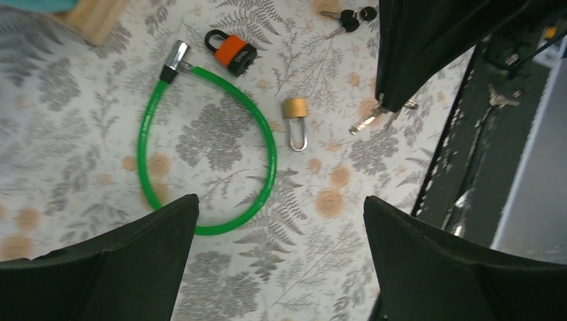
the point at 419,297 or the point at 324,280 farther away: The point at 324,280
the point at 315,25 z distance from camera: 42.4 cm
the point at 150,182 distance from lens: 38.3 cm
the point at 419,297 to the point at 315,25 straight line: 41.6 cm
